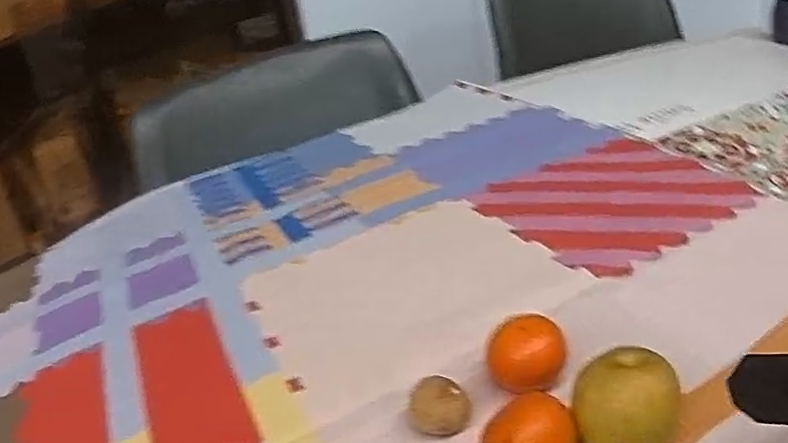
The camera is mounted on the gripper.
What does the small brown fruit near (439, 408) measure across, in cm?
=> Somewhere near 2.9 cm.
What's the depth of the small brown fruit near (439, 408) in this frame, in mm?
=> Approximately 274 mm.
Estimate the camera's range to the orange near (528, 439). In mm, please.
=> Close to 235 mm.
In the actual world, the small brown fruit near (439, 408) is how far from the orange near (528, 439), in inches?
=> Roughly 2.1 in in a straight line.
